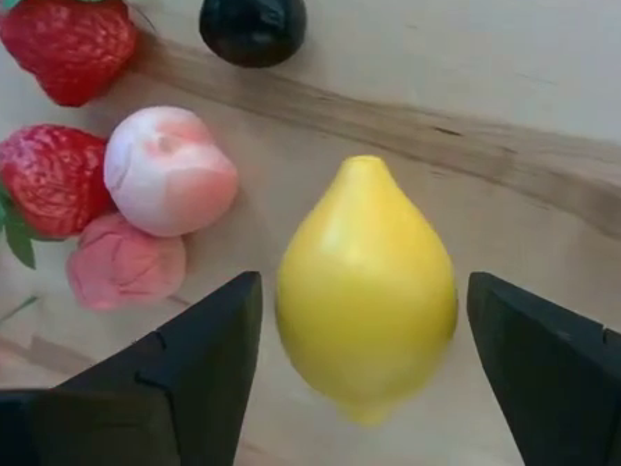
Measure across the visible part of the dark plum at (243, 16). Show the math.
True size ≈ 2.6 cm
Edges: (199, 16), (306, 16)
Size in the image = 306 - 199 = 107 px
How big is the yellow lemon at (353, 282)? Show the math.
True size ≈ 4.7 cm
Edges: (304, 219), (428, 380)
Size in the image = sqrt((428 - 304)^2 + (380 - 219)^2) = 203 px
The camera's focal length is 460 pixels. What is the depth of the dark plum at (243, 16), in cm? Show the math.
Depth = focal length * true size / size in the image = 460 * 2.6 / 107 = 11.2 cm
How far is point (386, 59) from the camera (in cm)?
11.9
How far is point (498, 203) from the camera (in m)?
0.122
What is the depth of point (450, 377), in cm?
13.4
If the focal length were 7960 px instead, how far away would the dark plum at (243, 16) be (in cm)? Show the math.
Depth = focal length * true size / size in the image = 7960 * 2.6 / 107 = 193.4 cm
